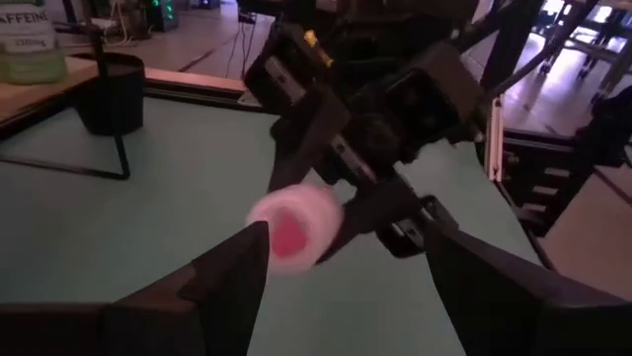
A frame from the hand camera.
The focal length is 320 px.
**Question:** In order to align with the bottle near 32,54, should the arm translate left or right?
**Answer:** Left.

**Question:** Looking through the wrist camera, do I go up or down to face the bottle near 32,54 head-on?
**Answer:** Up.

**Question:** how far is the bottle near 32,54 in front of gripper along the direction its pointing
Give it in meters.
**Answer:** Approximately 0.183 meters.

